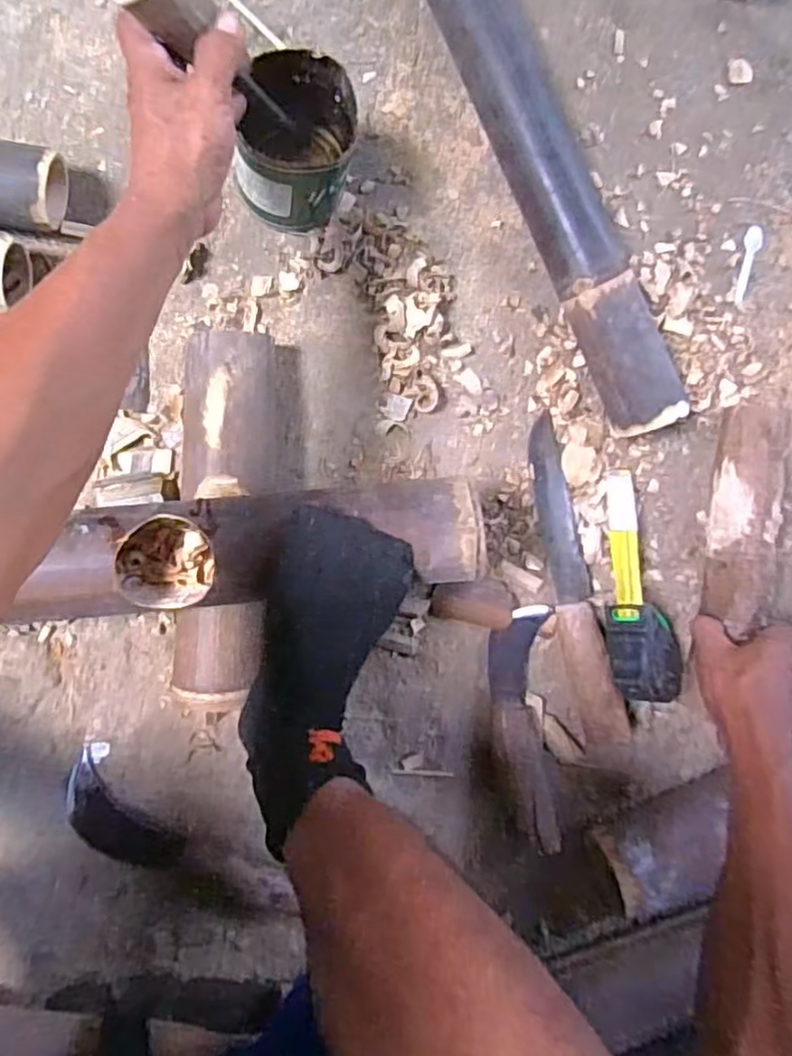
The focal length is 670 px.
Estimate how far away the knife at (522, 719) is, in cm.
59.4
